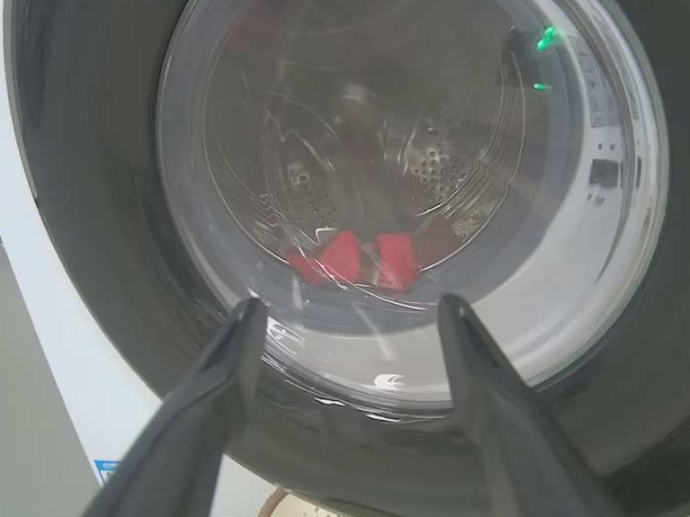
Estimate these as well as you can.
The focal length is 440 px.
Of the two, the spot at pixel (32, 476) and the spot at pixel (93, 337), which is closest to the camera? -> The spot at pixel (93, 337).
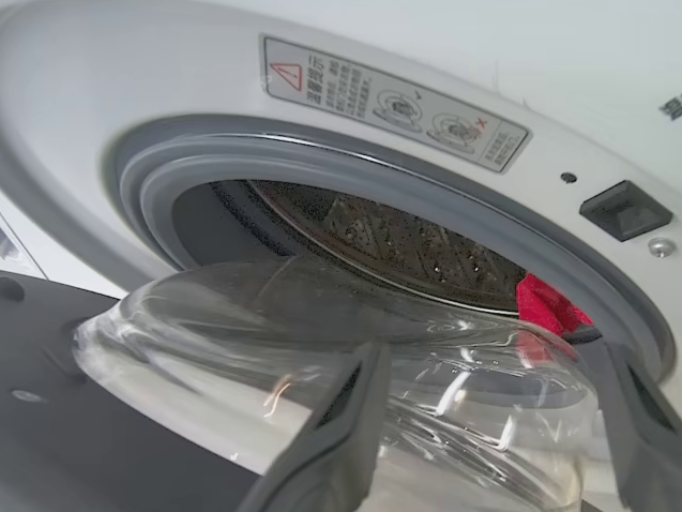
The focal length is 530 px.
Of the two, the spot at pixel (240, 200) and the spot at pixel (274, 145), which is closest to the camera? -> The spot at pixel (274, 145).
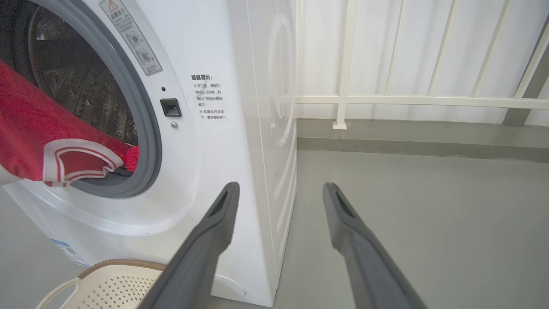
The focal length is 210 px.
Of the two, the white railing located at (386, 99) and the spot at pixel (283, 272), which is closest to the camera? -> The spot at pixel (283, 272).
